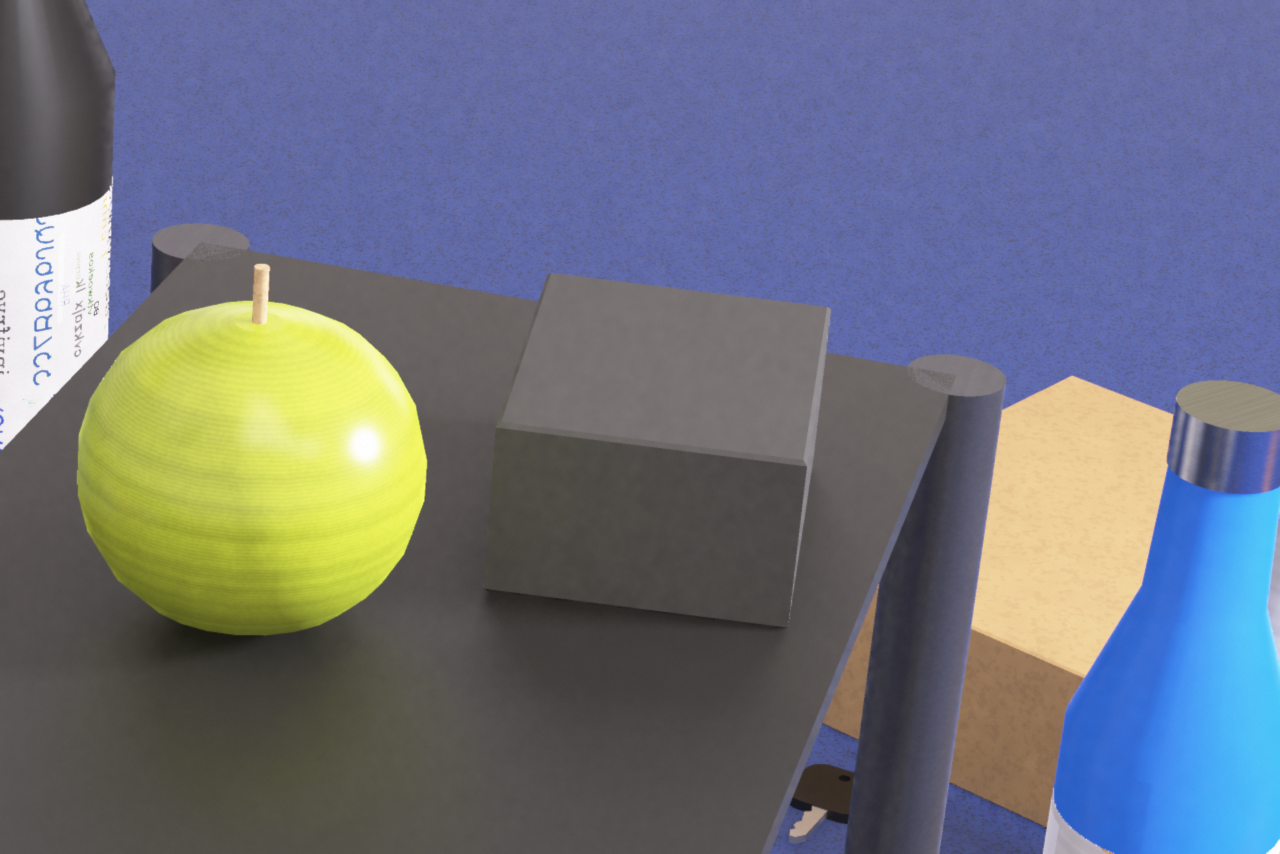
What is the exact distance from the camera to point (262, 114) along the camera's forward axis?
5.572 feet

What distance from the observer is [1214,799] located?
37.04 inches

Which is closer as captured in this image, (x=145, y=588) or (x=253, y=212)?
(x=145, y=588)

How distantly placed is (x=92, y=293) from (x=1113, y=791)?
1.366 feet

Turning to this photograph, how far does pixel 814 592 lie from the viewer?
68.5 cm

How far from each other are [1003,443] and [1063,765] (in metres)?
0.35

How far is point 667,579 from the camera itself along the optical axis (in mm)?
668

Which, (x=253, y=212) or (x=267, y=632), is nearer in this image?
(x=267, y=632)

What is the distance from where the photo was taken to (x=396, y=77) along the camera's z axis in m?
1.76

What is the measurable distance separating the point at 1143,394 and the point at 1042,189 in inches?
8.67

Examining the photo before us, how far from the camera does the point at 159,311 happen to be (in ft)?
2.54

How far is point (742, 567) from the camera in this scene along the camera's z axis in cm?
66.6

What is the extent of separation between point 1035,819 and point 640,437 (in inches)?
21.96

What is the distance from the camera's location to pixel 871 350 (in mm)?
1517

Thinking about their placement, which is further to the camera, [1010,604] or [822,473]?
[1010,604]

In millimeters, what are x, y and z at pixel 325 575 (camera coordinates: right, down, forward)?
(-53, 25, 629)

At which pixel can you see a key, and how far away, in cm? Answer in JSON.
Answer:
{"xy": [821, 799], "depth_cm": 118.4}

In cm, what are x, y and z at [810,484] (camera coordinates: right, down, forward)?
(3.3, 1.1, 72.6)
